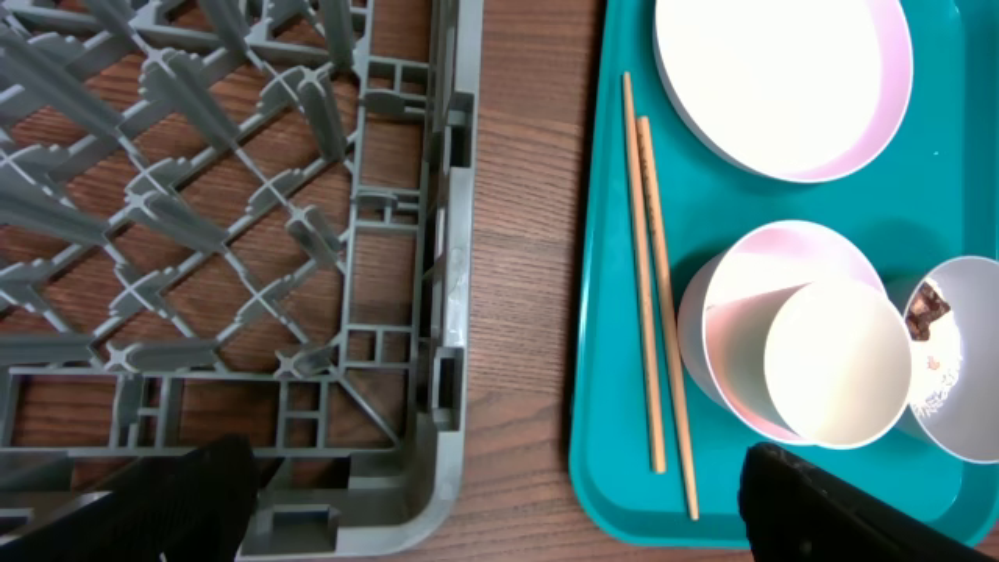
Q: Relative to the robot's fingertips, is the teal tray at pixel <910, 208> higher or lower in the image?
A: In the image, the teal tray at pixel <910, 208> appears higher than the robot's fingertips.
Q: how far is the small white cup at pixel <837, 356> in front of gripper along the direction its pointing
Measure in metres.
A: Roughly 0.121 metres.
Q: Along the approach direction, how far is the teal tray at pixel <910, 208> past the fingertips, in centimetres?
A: Around 27.2 centimetres forward.
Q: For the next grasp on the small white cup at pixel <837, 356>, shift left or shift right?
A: right
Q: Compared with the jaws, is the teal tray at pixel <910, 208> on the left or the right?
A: Going by the photo, right.
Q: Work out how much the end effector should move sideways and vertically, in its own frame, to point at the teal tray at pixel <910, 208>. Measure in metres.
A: The alignment correction needed for the teal tray at pixel <910, 208> in the tool frame is 0.289 metres right and 0.036 metres down.
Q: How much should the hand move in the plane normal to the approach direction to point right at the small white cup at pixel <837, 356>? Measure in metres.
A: It's 0.154 metres right and 0.059 metres down in the gripper's frame.
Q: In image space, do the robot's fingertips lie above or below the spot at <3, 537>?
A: In the photo, the robot's fingertips are above the spot at <3, 537>.
